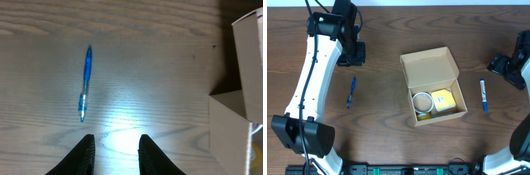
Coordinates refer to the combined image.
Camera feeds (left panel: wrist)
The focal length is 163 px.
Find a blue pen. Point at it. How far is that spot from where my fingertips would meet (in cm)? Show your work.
Where the fingertips would meet: at (113, 142), depth ≈ 9.5 cm
Blue pen: at (85, 82), depth ≈ 29.8 cm
Forward = object depth - fingertip depth = 29.8 - 9.5 = 20.3 cm
Right of the fingertips ≈ -5.4 cm
Down from the fingertips ≈ -3.8 cm
Straight-line distance = sqrt(forward^2 + right^2 + down^2) = sqrt(20.3^2 + (-5.4)^2 + (-3.8)^2) = 21.3 cm
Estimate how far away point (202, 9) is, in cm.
26.9
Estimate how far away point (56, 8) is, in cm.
26.3
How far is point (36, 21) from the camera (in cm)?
26.8
